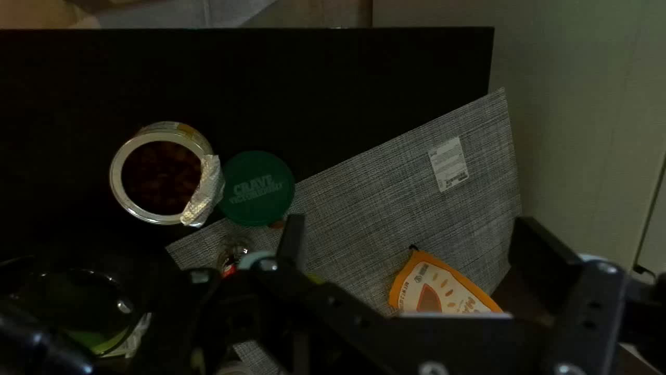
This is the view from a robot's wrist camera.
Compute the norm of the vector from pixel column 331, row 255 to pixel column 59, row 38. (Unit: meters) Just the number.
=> 0.354
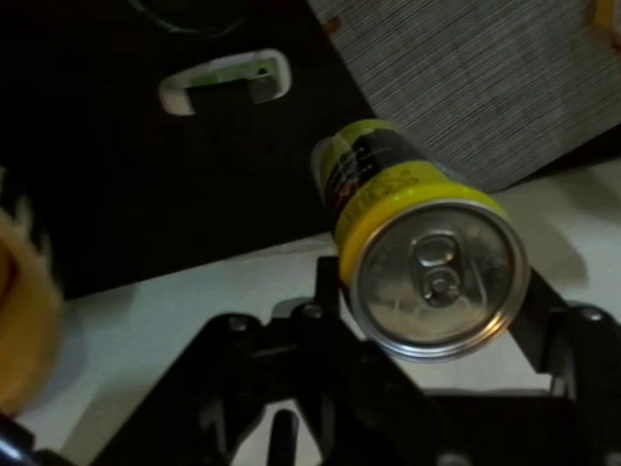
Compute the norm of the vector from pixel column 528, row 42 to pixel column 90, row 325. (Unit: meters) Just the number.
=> 0.506
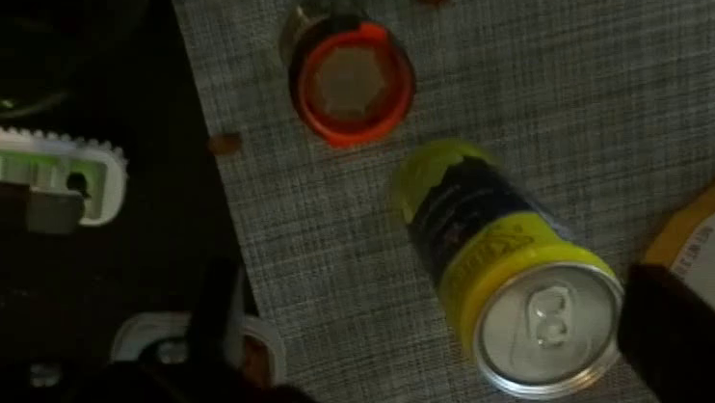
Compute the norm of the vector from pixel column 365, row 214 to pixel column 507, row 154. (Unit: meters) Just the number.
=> 0.080
